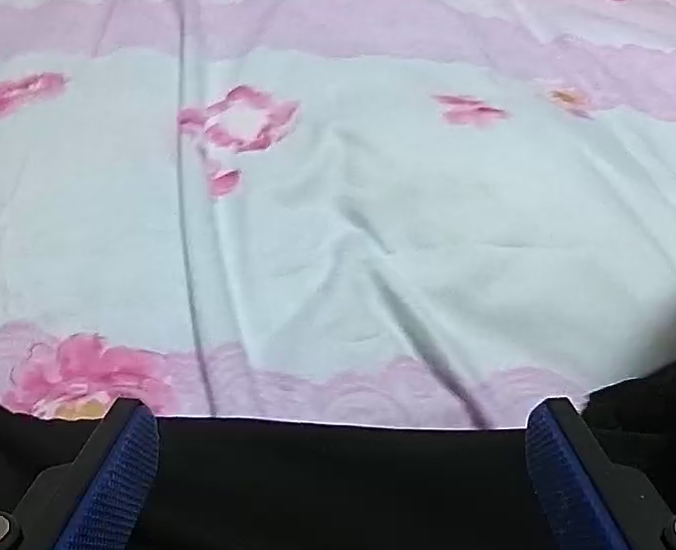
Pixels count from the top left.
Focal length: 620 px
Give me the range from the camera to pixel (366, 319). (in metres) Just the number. 0.274
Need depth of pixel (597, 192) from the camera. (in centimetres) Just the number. 33.0
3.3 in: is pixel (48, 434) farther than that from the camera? yes
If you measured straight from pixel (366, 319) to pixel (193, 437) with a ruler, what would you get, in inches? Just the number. 4.0
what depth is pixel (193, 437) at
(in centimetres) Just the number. 20.2
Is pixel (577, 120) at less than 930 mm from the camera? yes
